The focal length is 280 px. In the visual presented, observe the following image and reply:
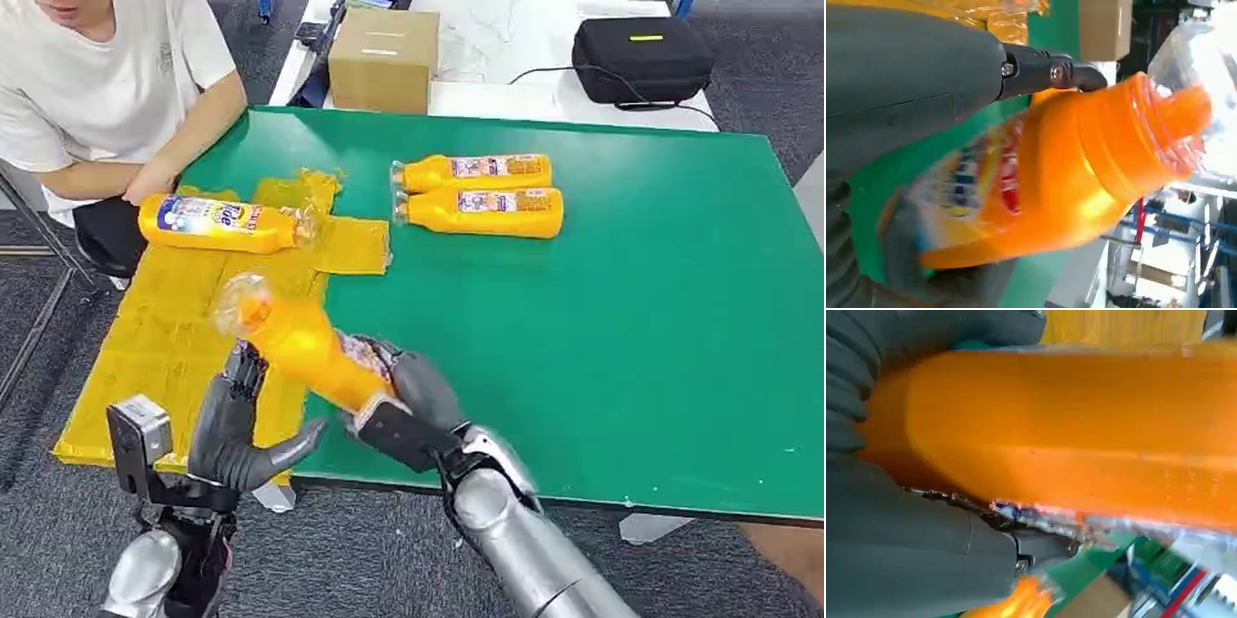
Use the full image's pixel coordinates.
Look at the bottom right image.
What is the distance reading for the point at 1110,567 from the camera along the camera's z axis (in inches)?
32.82

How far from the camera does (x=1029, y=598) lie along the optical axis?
465 mm

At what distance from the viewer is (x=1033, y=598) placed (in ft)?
1.56

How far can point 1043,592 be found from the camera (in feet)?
1.64
